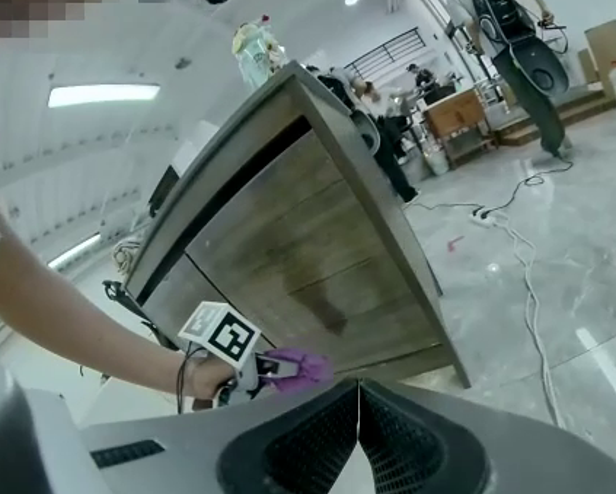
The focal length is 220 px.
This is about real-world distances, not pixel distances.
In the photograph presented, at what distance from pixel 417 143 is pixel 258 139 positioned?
296.2 cm

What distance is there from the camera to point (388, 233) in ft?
1.03

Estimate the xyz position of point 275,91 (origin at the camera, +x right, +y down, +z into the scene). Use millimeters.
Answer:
(-51, -213, 280)

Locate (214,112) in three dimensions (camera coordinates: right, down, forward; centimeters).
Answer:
(-156.6, -215.3, 334.8)

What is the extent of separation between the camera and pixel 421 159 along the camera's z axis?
2528 mm

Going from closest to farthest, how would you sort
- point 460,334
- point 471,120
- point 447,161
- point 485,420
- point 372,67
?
point 485,420 < point 460,334 < point 471,120 < point 447,161 < point 372,67

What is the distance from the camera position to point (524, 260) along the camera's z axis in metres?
0.57

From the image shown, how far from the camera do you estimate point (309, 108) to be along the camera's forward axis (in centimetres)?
27.7

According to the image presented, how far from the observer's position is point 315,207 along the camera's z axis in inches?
13.25

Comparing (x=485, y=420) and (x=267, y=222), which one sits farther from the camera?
(x=267, y=222)

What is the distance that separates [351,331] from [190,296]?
0.41m

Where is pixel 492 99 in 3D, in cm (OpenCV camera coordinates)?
(435.5, -395.1, 384.2)

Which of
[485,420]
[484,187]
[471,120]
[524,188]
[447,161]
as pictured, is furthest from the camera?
[447,161]

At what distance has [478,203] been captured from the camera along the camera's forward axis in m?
1.15

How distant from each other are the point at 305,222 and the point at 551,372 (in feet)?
2.13

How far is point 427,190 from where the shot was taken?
2.05 metres

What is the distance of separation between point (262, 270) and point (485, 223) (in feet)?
3.68

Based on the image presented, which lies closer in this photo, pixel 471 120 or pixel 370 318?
pixel 370 318

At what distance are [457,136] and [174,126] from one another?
13.265ft

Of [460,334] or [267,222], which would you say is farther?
[460,334]

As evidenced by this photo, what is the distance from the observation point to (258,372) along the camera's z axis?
1.017 feet

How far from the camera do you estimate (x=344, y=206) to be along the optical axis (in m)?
0.32

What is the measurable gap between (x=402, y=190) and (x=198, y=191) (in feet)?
7.24
